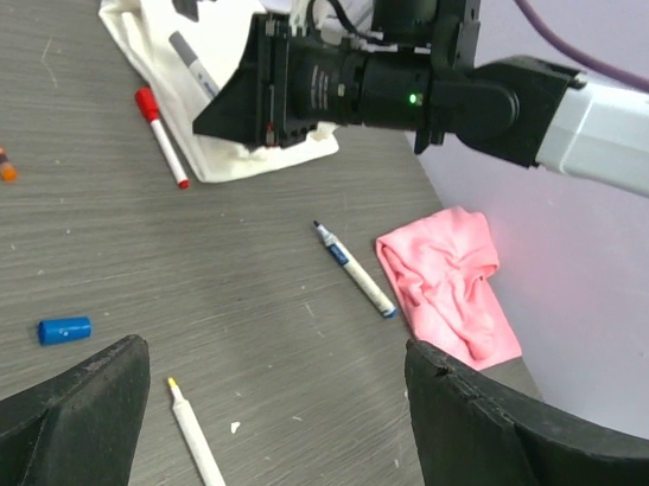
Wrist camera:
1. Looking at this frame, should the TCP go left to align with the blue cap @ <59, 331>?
Yes
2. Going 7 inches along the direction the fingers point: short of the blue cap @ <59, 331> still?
No
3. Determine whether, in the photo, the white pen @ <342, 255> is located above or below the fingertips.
Above
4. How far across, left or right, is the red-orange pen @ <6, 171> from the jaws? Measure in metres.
0.199 metres left
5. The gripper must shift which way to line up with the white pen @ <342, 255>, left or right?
Right
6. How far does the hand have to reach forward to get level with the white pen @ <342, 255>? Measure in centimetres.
30.8 centimetres
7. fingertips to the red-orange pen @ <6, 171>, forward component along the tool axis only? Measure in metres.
0.220 metres
